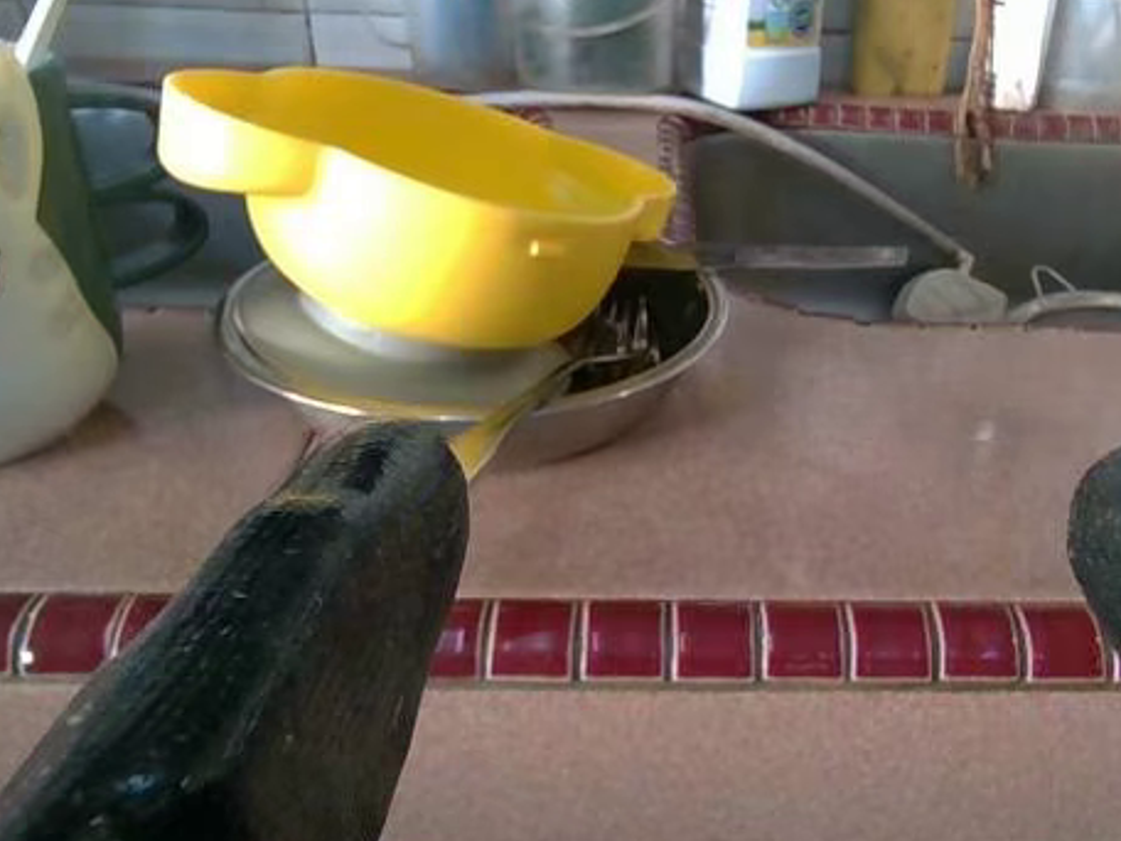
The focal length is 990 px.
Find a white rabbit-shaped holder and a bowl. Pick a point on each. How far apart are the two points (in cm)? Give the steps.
White rabbit-shaped holder: at (11, 350), depth ≈ 24.0 cm
Bowl: at (436, 217), depth ≈ 22.7 cm
Difference in the image plane ≈ 11.2 cm
Depth difference = 24.0 - 22.7 = 1.3 cm
Total distance = √(difference in the image plane² + depth difference²) = √(11.2² + 1.3²) = 11.3 cm
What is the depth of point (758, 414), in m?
0.29
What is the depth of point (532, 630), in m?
0.21
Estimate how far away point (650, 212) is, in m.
0.29
